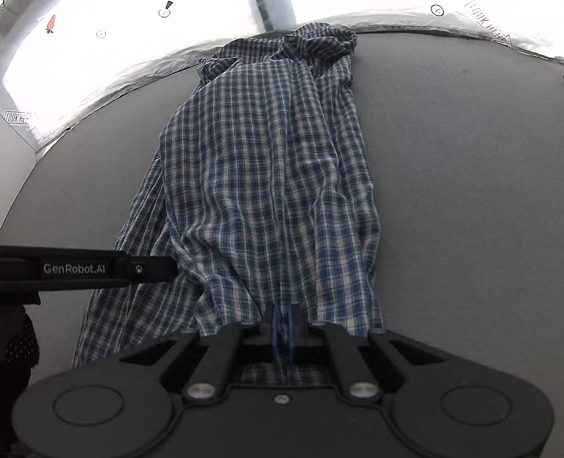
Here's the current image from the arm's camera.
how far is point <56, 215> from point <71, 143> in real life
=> About 28.7 cm.
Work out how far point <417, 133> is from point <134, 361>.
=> About 28.1 cm.
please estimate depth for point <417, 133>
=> About 23.9 cm.
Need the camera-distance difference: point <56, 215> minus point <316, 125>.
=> About 11.7 cm.
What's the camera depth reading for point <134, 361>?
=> About 6.7 cm.
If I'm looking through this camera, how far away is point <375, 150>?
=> About 23.8 cm.
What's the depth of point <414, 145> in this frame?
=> About 23.1 cm.
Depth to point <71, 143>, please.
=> About 50.6 cm.
